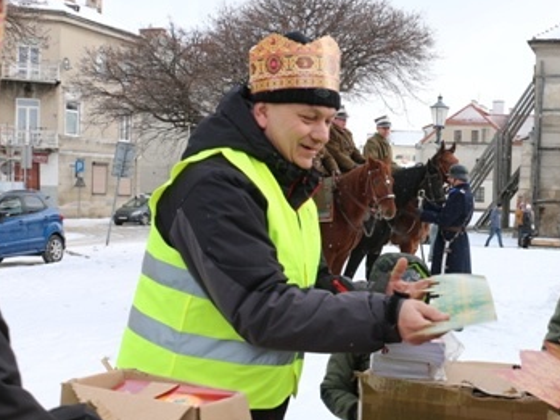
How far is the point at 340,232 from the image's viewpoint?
959 centimetres

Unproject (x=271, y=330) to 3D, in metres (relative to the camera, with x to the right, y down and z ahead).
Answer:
(-0.02, 0.31, 2.24)

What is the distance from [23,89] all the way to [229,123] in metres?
45.4

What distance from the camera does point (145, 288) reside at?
257 cm

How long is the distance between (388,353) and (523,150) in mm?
29590

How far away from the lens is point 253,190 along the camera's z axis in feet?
7.93

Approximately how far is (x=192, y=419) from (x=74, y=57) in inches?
1781

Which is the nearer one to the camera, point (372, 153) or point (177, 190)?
point (177, 190)

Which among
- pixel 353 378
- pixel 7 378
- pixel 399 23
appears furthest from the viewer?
pixel 399 23

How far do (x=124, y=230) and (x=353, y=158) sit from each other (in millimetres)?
22539

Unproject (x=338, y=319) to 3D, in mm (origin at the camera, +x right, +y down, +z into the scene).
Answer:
(152, 283, 2250)

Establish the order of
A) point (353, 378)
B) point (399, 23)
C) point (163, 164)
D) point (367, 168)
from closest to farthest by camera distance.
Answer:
1. point (353, 378)
2. point (367, 168)
3. point (399, 23)
4. point (163, 164)

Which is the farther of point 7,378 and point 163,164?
point 163,164

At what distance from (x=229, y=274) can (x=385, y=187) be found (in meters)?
7.44

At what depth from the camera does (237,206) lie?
234 centimetres

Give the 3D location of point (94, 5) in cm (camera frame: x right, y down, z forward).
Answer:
(-1037, -1143, 5095)

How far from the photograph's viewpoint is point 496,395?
2.47 m

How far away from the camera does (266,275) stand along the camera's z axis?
7.47 feet

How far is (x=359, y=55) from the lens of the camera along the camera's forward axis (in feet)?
74.3

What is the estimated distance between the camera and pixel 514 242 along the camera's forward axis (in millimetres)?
28807

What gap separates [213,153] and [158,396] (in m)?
0.85

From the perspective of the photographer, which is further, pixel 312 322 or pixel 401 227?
pixel 401 227

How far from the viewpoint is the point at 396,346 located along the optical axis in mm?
2520
